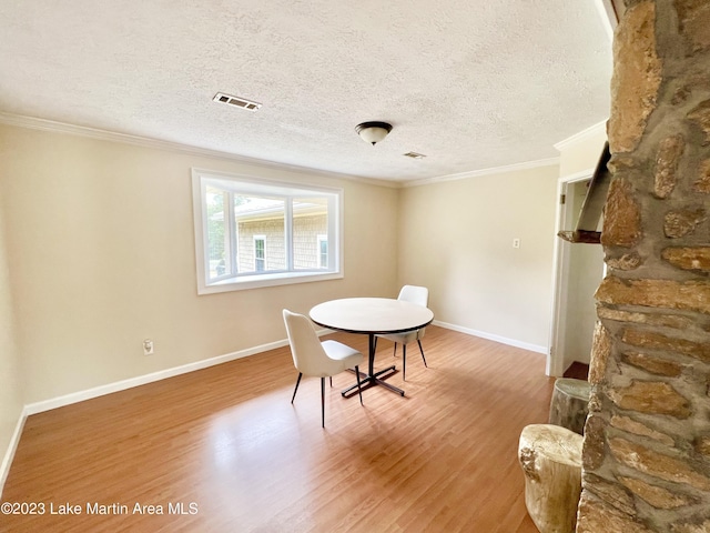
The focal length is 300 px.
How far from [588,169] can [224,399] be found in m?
3.62

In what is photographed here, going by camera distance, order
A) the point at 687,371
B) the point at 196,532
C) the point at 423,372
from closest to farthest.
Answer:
the point at 687,371, the point at 196,532, the point at 423,372

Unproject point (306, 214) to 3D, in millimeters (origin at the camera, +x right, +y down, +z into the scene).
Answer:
(-698, -746, 4305)

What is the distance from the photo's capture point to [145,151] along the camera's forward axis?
2.69 metres

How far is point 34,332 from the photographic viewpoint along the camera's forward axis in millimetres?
2301

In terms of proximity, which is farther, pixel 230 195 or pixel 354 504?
pixel 230 195

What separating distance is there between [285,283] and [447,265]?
7.80 ft

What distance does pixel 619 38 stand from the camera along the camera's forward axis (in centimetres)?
84

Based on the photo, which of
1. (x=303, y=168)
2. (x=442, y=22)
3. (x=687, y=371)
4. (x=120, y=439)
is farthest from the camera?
(x=303, y=168)

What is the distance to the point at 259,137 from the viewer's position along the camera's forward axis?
2.58 m

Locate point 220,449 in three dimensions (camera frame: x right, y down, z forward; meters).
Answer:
(-0.89, 1.21, 1.97)

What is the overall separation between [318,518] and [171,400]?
174 centimetres

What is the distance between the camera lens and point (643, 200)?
2.70ft

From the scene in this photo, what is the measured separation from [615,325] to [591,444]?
0.38m

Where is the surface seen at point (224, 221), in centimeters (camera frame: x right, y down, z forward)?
(-152, -52, 346)

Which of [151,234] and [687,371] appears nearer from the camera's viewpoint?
[687,371]

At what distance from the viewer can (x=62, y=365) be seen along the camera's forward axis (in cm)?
243

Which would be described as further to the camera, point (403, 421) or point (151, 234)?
point (151, 234)

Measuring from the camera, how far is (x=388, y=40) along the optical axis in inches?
51.3

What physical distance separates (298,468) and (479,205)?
3.61m

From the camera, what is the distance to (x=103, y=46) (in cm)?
134

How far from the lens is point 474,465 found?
1842mm

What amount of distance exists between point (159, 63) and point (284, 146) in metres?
1.40
